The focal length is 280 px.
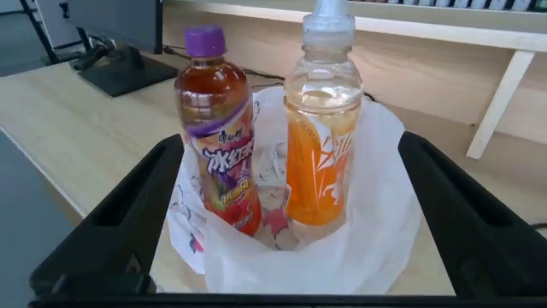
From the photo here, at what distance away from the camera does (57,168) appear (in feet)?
1.42

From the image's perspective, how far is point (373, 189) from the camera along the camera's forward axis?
27.8 centimetres

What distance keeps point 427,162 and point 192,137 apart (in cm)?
16.9

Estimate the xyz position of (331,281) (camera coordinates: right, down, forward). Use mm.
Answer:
(46, 97, 215)

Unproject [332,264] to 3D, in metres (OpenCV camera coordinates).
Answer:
(0.048, 0.087, 0.220)

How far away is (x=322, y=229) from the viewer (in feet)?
0.97

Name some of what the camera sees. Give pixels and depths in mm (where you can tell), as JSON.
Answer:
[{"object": "clear-capped orange drink bottle", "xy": [322, 128]}, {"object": "purple-capped tea bottle", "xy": [219, 174], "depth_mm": 245}, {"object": "bottles", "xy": [316, 175], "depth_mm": 261}]

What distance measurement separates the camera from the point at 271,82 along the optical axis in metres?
0.63

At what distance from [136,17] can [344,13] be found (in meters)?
0.52

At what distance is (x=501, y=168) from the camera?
0.38 m

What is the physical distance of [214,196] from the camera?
0.863ft

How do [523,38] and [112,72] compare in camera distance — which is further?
[112,72]

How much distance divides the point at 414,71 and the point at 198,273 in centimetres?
45.6

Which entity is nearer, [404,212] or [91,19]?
[404,212]

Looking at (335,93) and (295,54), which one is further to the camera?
(295,54)

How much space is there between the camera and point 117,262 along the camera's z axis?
69 mm

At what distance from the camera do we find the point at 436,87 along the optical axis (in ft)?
1.53

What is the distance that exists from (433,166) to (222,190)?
7.41 inches
